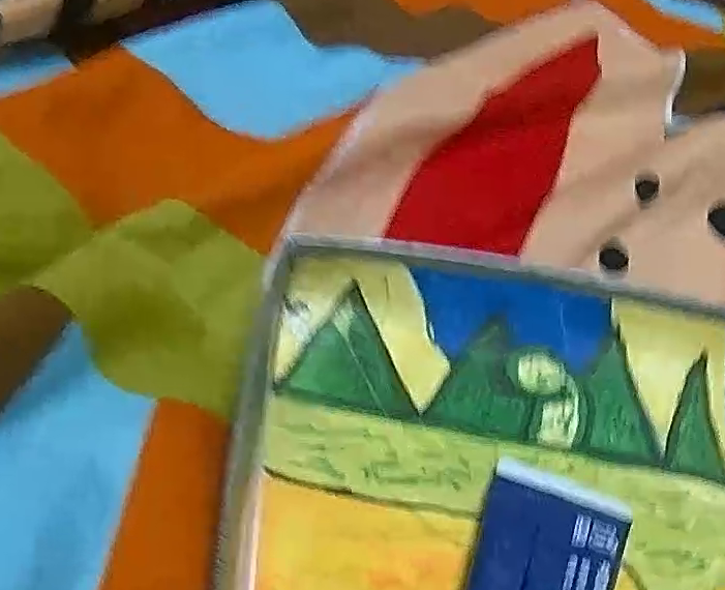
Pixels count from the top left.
Q1. Distance of the point at <412, 60> relative to the point at <412, 364>?
A) 32.8 cm B) 17.2 cm
A1. B) 17.2 cm

Q2. Tell me by how much the point at <412, 60> is farther from the camera than the point at <656, 573>.
A) 15.0 cm B) 30.3 cm
A2. A) 15.0 cm

Q3. Which one is closer up, the point at <691, 449> or the point at <279, 553>?
A) the point at <691, 449> B) the point at <279, 553>
A3. B) the point at <279, 553>

